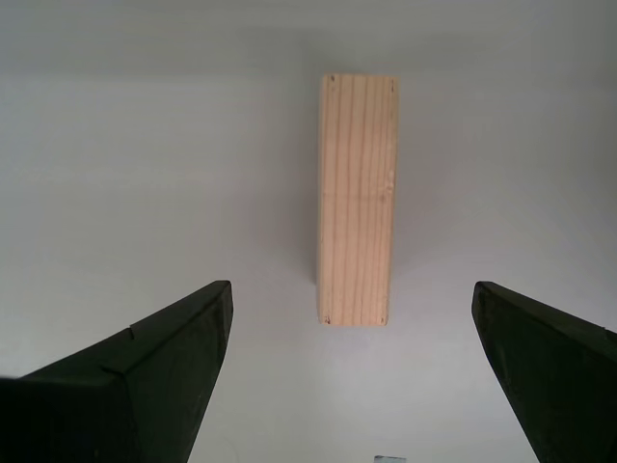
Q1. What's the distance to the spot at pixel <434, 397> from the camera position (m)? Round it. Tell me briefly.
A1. 0.27 m or so.

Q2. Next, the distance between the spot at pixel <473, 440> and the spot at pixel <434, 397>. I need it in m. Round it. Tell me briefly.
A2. Just about 0.05 m.

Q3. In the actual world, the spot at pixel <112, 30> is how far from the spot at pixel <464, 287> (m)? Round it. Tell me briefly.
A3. They're about 0.28 m apart.

